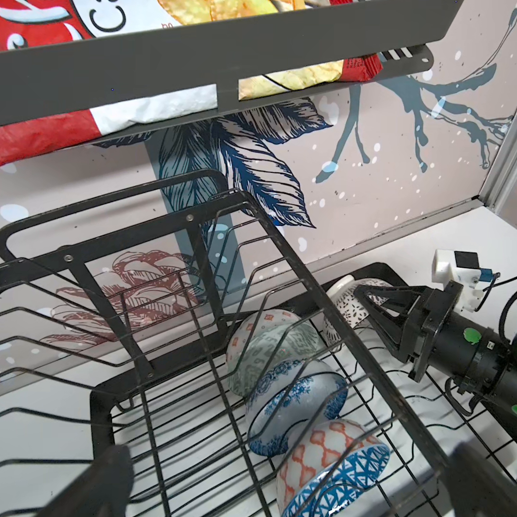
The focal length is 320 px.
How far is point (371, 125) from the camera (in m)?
0.493
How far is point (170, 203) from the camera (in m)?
0.429
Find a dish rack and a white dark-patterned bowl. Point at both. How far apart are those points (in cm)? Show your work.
Dish rack: pixel (190, 500), depth ≈ 33.8 cm
White dark-patterned bowl: pixel (299, 398), depth ≈ 31.8 cm
Offset in the image plane ≈ 15.6 cm
Depth offset = 33.8 - 31.8 = 2.0 cm
Total distance = √(offset in the image plane² + depth offset²) = √(15.6² + 2.0²) = 15.7 cm
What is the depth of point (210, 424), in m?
0.389
